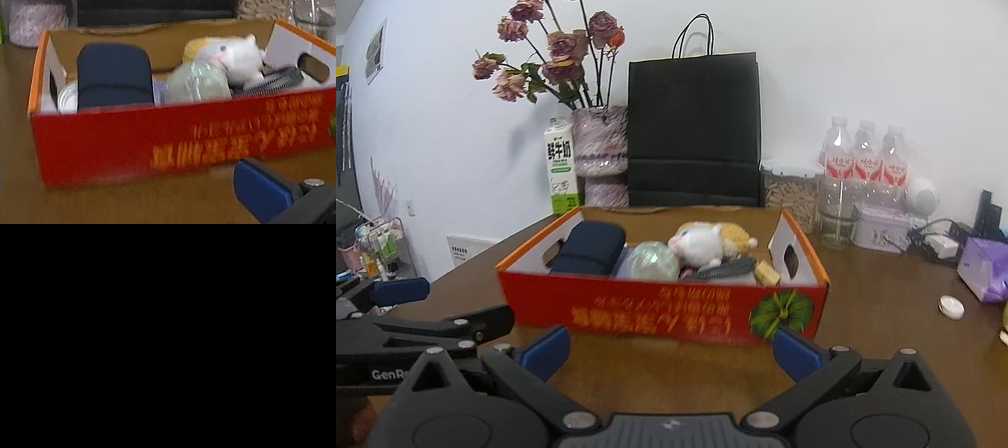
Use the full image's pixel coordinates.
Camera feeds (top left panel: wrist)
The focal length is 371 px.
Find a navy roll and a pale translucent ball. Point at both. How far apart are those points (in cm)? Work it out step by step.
Navy roll: at (114, 74), depth ≈ 34.1 cm
Pale translucent ball: at (198, 80), depth ≈ 32.4 cm
Offset in the image plane ≈ 7.6 cm
Depth offset = 34.1 - 32.4 = 1.7 cm
Straight-line distance = sqrt(offset in the image plane^2 + depth offset^2) = sqrt(7.6^2 + 1.7^2) = 7.8 cm
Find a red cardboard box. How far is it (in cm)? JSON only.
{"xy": [220, 139], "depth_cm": 28.0}
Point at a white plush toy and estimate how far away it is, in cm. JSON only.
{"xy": [241, 55], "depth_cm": 36.4}
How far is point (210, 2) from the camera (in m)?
0.58
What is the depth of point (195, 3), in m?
0.58
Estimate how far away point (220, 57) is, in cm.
36.3
